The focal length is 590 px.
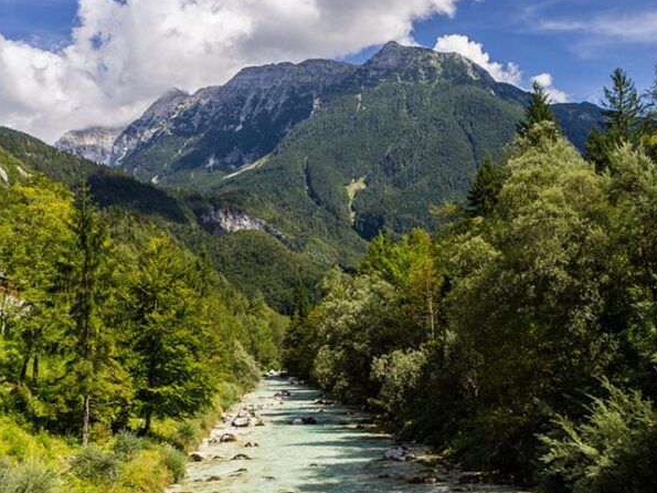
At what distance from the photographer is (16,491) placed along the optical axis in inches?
685

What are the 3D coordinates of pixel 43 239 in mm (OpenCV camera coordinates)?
(-20576, -510, 42759)

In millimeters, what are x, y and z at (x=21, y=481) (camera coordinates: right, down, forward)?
(-9299, 7113, 17847)

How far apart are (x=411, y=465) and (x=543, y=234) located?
16.1 meters

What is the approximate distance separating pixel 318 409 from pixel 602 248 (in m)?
48.7

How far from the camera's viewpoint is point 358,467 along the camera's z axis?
34925 millimetres

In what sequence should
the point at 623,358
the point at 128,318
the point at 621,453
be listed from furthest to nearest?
the point at 128,318 → the point at 623,358 → the point at 621,453

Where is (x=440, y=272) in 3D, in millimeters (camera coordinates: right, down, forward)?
(9532, 2227, 50678)

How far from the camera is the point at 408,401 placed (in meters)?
49.4

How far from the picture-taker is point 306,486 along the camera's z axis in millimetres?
30014

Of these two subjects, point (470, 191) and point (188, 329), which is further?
point (470, 191)

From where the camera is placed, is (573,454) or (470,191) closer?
(573,454)

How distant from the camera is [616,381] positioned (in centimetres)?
2423

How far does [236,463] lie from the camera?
36947mm

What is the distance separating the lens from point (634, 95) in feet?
240

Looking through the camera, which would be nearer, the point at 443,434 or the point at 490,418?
the point at 490,418

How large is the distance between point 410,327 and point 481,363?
21.1 metres

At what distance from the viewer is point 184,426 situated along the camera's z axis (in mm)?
44021

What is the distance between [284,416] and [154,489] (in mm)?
36945

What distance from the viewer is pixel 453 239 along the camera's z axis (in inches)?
2069

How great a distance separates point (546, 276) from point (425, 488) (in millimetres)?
11800

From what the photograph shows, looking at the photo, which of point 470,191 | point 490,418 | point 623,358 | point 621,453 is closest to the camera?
point 621,453

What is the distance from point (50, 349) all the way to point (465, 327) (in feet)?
79.5
